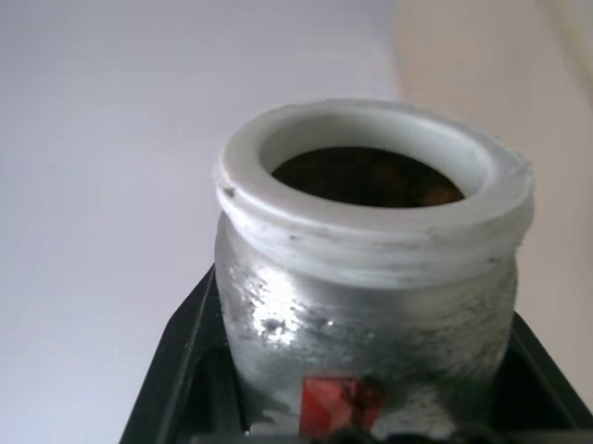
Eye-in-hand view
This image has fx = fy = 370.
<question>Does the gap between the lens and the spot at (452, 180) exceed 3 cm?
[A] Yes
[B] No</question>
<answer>[A] Yes</answer>
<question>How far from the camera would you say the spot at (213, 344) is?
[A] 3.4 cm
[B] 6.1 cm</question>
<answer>[B] 6.1 cm</answer>
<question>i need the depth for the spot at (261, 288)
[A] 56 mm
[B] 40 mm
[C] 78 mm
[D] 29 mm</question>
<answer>[A] 56 mm</answer>
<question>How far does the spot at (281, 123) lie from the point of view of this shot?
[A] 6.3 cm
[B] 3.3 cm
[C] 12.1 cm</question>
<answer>[A] 6.3 cm</answer>
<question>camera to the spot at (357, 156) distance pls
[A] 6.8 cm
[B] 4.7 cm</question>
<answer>[A] 6.8 cm</answer>
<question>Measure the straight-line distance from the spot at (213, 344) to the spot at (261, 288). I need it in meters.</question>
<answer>0.014 m</answer>
